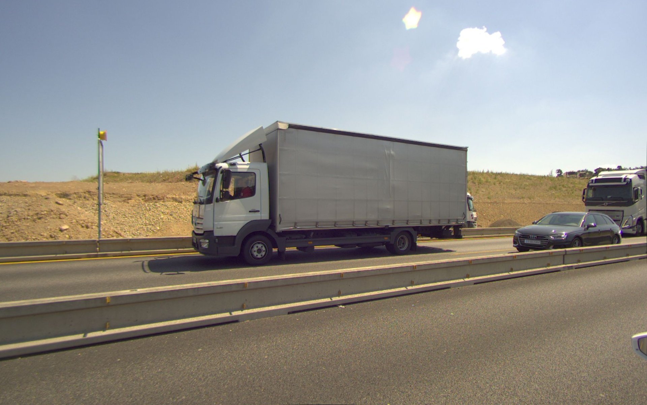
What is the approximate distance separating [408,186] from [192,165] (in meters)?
46.5

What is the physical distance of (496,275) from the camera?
7.09 metres

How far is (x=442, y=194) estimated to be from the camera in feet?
37.7

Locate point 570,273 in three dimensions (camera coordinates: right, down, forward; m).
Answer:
(5.60, 1.50, 7.60)

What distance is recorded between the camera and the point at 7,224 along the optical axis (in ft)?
41.8

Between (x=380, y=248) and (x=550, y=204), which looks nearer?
(x=380, y=248)

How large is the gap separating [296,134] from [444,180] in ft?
18.7

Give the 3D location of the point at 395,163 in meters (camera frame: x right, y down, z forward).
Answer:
(2.19, -1.23, 10.39)

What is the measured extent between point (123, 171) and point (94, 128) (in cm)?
5485

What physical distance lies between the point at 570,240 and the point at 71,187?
129 feet

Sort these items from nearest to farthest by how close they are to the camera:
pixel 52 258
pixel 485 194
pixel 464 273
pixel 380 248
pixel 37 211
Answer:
pixel 464 273 → pixel 52 258 → pixel 380 248 → pixel 37 211 → pixel 485 194

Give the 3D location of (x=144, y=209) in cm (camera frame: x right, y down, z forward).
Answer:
(-1827, 46, 3330)

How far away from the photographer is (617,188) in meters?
21.9

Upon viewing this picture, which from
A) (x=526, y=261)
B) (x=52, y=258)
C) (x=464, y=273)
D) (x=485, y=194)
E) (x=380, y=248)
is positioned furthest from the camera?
(x=485, y=194)

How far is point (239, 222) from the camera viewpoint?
8143 mm

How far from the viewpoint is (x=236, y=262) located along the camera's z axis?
27.7ft

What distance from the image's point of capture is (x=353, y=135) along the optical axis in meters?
9.62

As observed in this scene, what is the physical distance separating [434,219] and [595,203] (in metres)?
16.8

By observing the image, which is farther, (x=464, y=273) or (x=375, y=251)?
(x=375, y=251)

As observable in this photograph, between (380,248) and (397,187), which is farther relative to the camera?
(380,248)

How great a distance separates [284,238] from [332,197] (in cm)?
171

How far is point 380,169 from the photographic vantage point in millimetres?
10151

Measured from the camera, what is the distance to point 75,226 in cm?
1397
